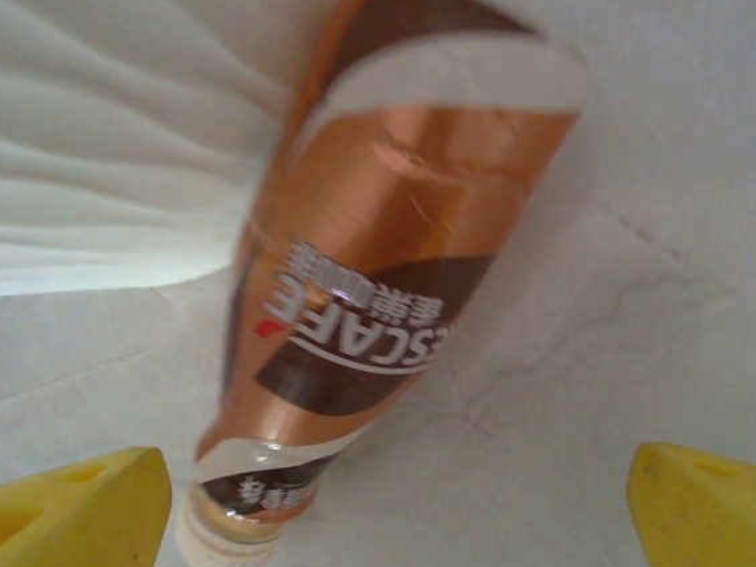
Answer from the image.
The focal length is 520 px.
Give me the depth of the brown bottle @ (382, 261). No need to be exact. Reply in plain English.
The brown bottle @ (382, 261) sits about 4 inches away.
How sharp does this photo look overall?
The photo looks soft and slightly blurry.
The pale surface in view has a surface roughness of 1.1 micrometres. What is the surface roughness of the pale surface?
Its surface roughness is 1.1 micrometres.
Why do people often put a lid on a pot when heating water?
A lid traps heat and steam, so the water boils faster.
how wide the brown bottle @ (382, 261) is? No need to be exact. Reply in plain English.
Best guess: 2 inches.
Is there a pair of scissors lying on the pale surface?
No, there isn't
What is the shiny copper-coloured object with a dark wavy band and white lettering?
A bottle of coffee drink
